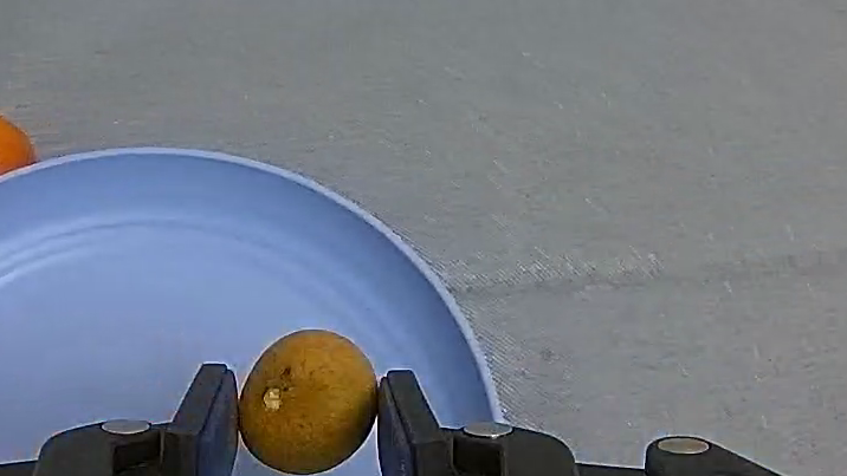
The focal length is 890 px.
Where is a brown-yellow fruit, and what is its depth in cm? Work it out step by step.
Position in the image: (309, 402)
Opposite edges: (308, 330), (308, 475)
Size in the image = 475 - 330 = 145 px
Actual size ≈ 2.3 cm
Distance from the camera = focal length · actual size / size in the image = 890 · 2.3 / 145 = 14.1 cm
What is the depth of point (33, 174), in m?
0.263
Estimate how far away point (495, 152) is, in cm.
29.4
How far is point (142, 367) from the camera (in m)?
0.244
